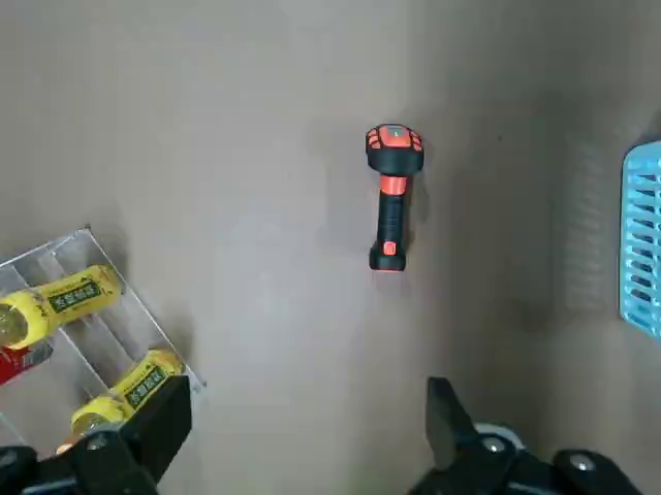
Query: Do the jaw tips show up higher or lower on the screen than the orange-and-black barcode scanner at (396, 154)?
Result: Lower
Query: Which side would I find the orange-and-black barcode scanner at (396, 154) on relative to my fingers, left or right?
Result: Right
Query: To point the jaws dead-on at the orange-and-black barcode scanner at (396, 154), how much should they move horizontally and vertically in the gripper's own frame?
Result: Right 0.078 meters, up 0.126 meters
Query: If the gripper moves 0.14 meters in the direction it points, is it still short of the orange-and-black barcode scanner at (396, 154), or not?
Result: Yep
